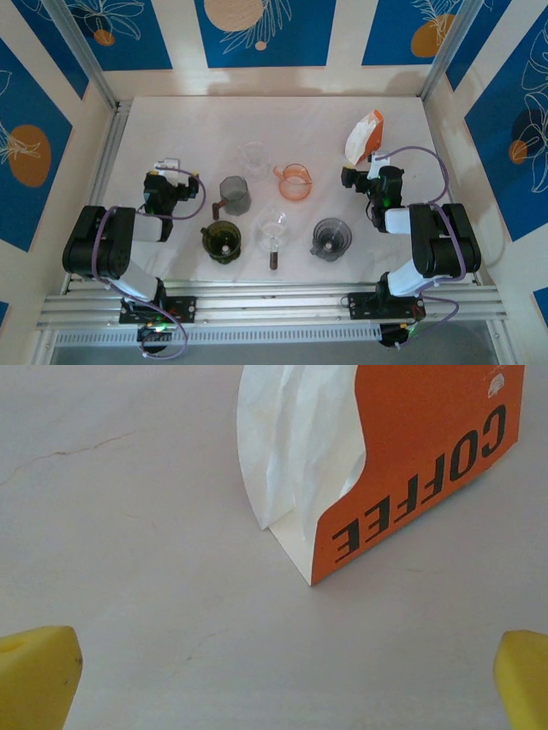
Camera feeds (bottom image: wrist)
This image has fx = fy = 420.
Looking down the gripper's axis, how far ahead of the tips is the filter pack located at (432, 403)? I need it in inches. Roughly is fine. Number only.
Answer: 3
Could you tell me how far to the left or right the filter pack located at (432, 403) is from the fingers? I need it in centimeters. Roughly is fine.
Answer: 5 right
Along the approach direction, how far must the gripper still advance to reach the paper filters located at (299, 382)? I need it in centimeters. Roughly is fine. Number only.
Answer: 8
